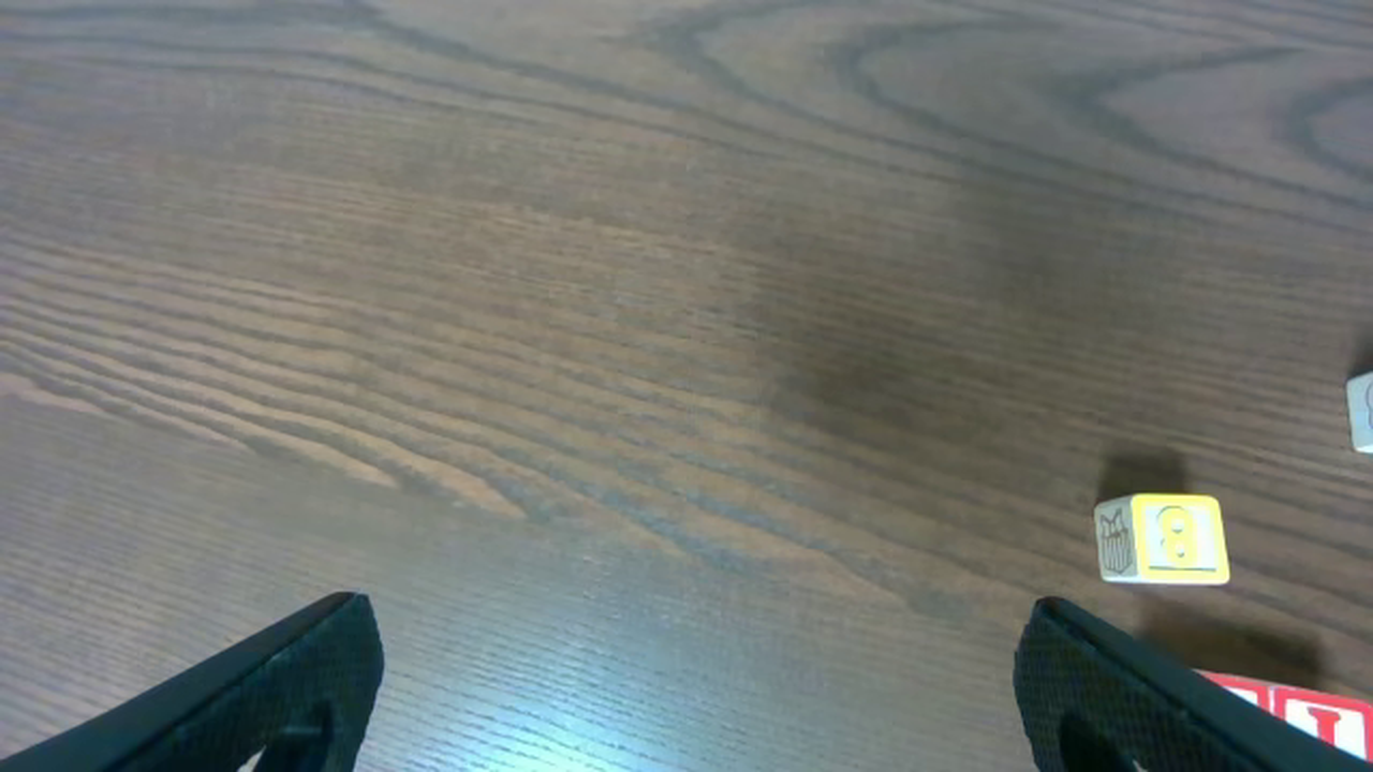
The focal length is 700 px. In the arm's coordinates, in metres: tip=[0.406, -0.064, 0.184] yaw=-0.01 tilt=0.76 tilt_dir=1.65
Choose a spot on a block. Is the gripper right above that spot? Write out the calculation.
Block: pixel (1161, 532)
Going straight down, the gripper lands at: (725, 611)
Error right in the image ~ 0.153 m
Error up in the image ~ 0.028 m
Image right, in the arm's axes = (cos(yaw), sin(yaw)) = (cos(-0.01), sin(-0.01)) = (1.000, -0.010)
Image up, in the arm's axes = (-sin(yaw), cos(yaw)) = (0.010, 1.000)
Move = error right * image right + error up * image up = 0.153 * (1.000, -0.010) + 0.028 * (0.010, 1.000) = (0.153, 0.026) m
Target = tip + move = (0.406, -0.064) + (0.153, 0.026) = (0.559, -0.038) m
Distance to move = sqrt(0.153**2 + 0.026**2) = 0.155 m
Lined up (within 0.02 m)? 0.155 >= 0.02, so no
